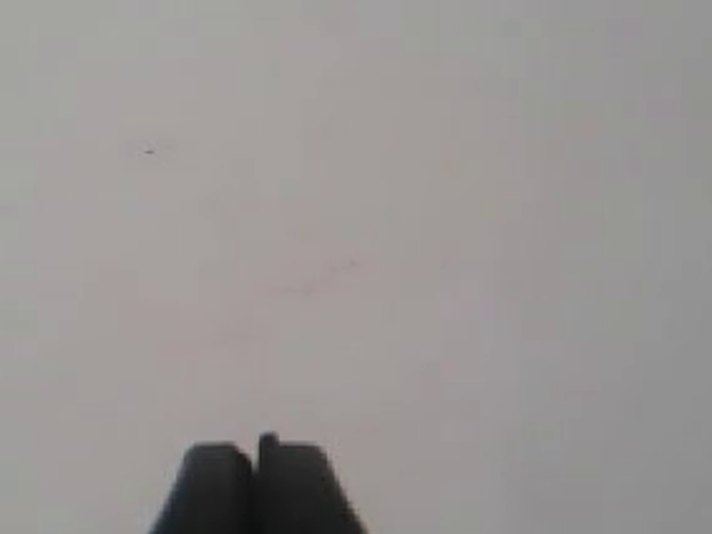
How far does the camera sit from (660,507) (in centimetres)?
29.4

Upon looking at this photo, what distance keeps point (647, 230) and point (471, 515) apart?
0.105 metres

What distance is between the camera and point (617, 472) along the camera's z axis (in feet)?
0.985

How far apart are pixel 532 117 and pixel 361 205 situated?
0.207 feet

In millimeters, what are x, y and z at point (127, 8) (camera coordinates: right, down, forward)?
(-78, -88, 412)

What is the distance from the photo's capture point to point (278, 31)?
403 mm

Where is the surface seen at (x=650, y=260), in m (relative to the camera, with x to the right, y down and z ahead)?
(0.079, -0.002, 0.345)

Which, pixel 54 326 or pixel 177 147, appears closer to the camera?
pixel 54 326

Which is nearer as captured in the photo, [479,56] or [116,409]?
[116,409]

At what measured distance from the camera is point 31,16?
0.411m

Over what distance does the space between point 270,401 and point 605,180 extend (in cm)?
12.1

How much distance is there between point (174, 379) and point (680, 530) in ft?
0.409

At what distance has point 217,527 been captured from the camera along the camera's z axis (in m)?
0.098

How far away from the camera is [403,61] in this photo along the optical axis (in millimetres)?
395

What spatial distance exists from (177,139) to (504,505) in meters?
0.151

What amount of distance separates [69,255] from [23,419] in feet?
0.179

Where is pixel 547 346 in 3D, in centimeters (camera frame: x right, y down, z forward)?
(4.8, 2.0, 32.5)

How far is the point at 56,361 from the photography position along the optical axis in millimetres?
320

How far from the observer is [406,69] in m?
0.393

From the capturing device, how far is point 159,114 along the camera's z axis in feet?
1.244

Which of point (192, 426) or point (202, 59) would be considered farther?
point (202, 59)
